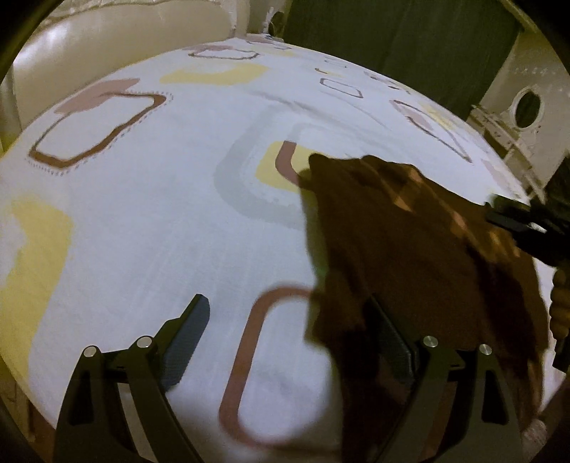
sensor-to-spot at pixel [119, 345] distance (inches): 3.1
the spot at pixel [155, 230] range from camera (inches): 4.9
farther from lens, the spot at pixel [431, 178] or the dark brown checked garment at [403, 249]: spot at pixel [431, 178]
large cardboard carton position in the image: Large cardboard carton not found.
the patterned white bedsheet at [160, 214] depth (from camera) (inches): 5.2
